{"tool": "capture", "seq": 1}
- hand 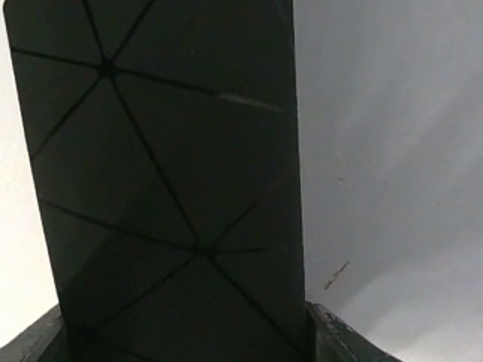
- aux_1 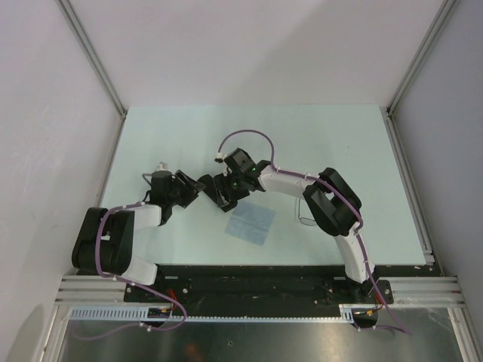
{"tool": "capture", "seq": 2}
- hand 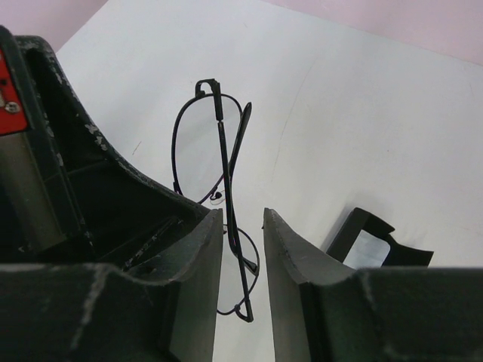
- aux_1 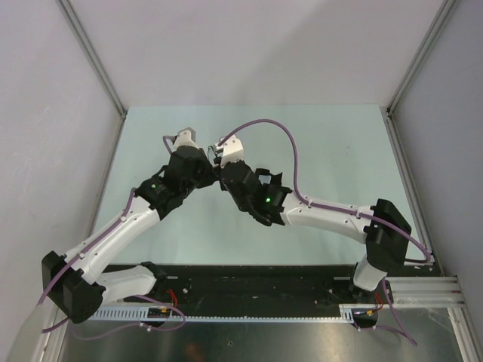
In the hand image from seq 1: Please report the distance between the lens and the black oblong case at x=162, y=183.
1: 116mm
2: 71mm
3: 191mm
1
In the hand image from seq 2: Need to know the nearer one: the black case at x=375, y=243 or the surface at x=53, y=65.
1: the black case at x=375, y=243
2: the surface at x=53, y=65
2
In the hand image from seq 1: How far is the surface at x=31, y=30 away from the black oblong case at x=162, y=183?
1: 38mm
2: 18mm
1
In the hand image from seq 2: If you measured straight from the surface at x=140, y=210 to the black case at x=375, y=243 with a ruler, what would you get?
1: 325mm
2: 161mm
1
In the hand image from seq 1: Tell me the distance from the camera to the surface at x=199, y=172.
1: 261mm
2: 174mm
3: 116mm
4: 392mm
3
